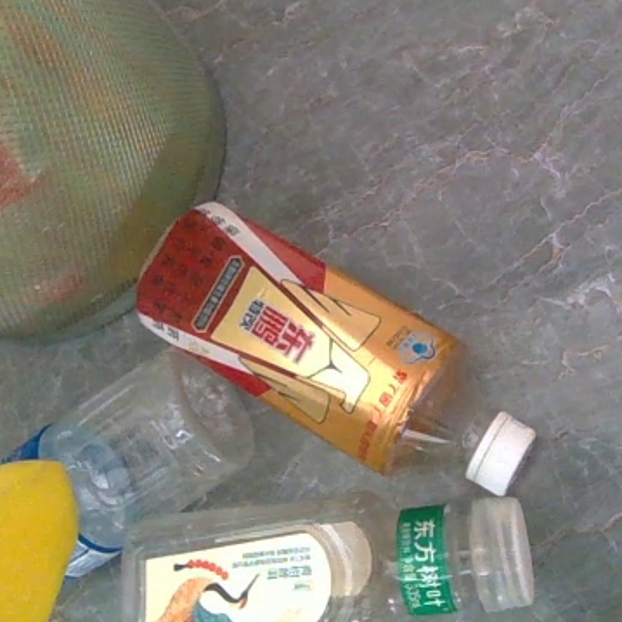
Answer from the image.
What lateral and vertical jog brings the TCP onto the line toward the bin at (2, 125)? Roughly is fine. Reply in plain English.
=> 14 centimeters to the left and 0 centimeters up, roughly.
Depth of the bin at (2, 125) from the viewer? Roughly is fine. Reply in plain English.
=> About 24 centimeters.
